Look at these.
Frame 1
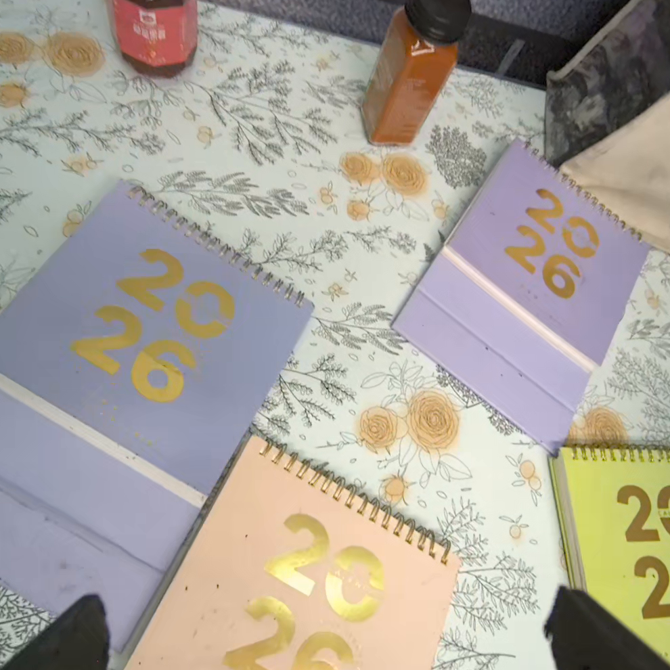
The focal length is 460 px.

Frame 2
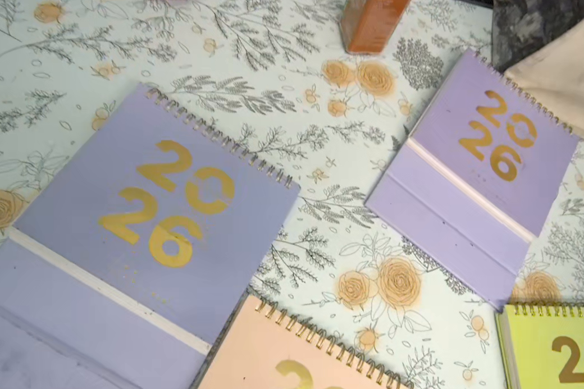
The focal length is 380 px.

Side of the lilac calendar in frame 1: right.
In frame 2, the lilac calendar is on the right.
